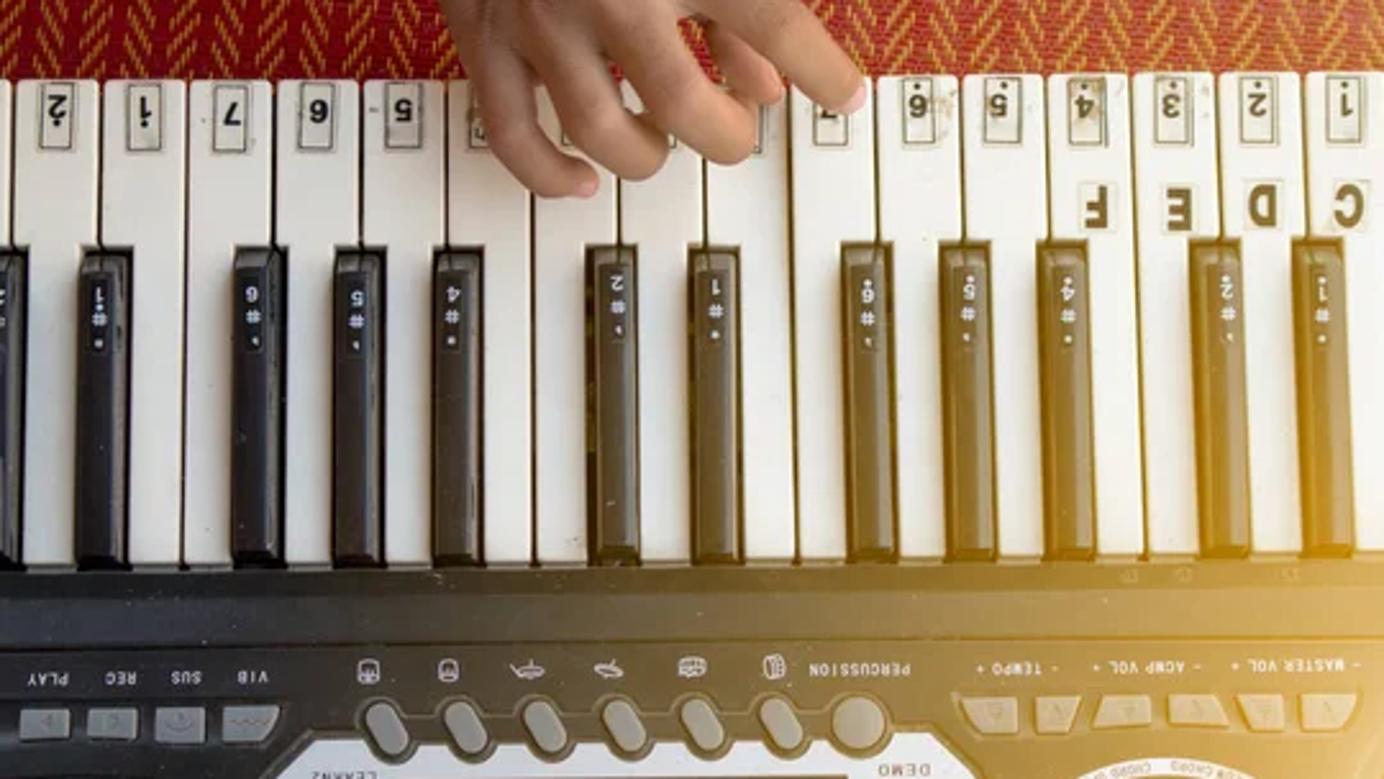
Need depth of pixel <549, 213> from the camera. Reply in plain English.
Approximately 65.7 centimetres.
Need depth of the white piano key at <308, 290> from the camera. Reply in plain English.
Approximately 65.5 centimetres.
Need depth of the black piano key at <457, 411> from the camera. Reply in plain English.
Approximately 64.8 centimetres.
Need depth of pixel <565, 647> from the camera. Reply in plain English.
Approximately 65.0 centimetres.
